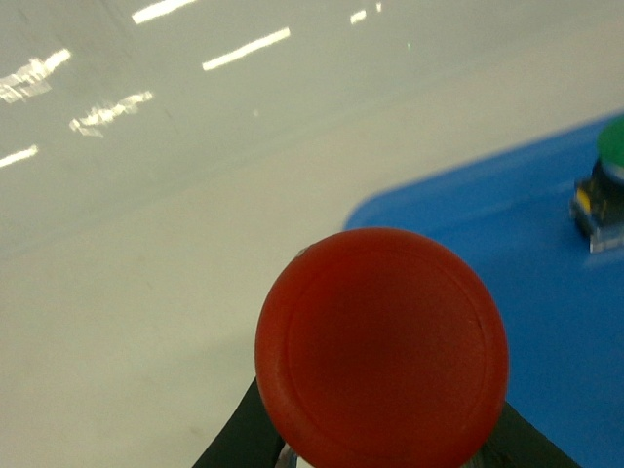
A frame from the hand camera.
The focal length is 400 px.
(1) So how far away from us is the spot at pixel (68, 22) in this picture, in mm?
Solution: 340 mm
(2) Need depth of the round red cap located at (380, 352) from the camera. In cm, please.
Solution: 5.8 cm
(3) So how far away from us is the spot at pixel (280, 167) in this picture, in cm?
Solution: 35.7 cm
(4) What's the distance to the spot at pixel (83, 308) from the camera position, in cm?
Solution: 34.3 cm
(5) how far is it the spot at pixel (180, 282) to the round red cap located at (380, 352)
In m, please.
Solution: 0.289 m
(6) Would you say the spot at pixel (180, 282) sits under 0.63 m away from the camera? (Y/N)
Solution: Y
